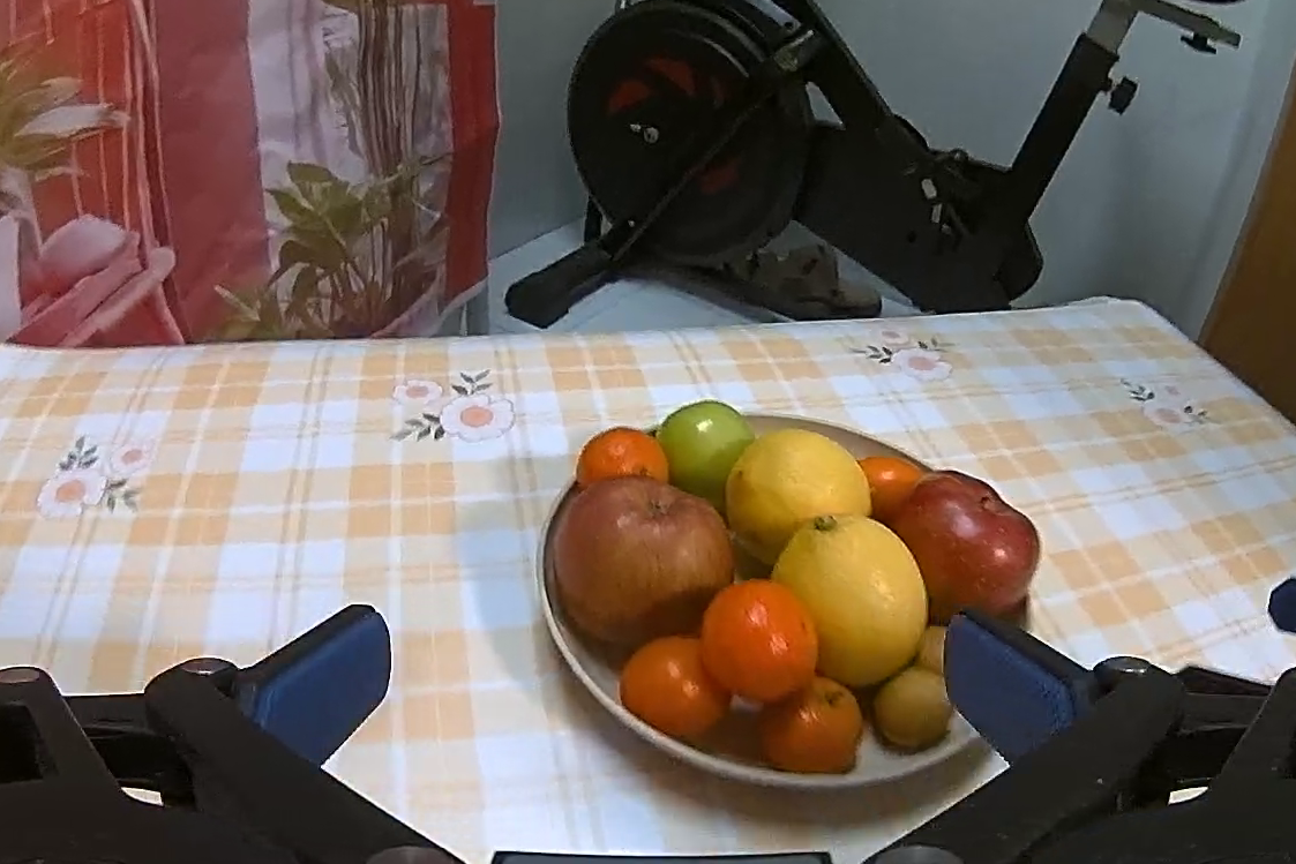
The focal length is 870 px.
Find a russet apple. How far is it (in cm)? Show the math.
Position in the image: (642, 571)
Edges: (551, 586), (728, 529)
Size in the image = sqrt((728 - 551)**2 + (586 - 529)**2) = 186 px
Physical size ~ 6.6 cm
Distance from the camera = focal length * physical size / size in the image = 870 * 6.6 / 186 = 30.9 cm
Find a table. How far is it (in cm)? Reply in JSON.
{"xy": [163, 508], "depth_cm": 34.9}
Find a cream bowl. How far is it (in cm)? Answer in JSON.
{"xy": [751, 767], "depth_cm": 27.3}
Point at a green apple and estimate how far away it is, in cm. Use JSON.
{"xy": [705, 444], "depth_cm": 35.5}
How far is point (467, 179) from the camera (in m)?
1.021
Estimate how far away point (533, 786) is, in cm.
26.8
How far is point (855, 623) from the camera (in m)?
0.274
